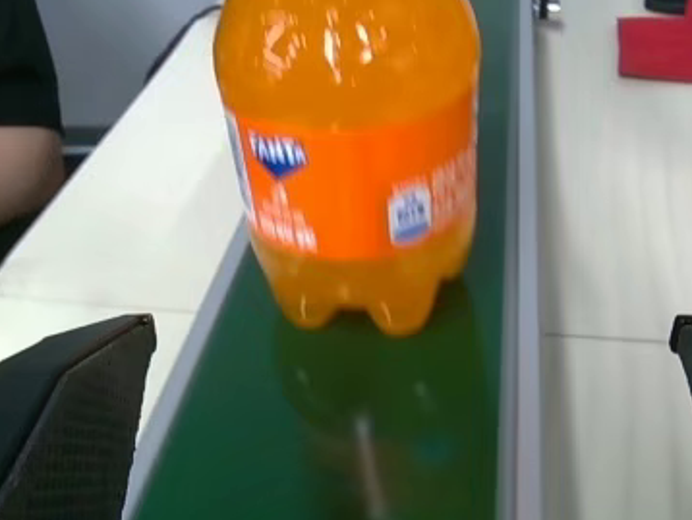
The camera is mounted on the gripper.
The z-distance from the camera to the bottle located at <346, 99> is 165 millimetres.
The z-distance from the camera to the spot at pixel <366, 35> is 162 millimetres.
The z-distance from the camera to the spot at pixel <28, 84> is 526 millimetres.
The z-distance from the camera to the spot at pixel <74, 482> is 72 millimetres.
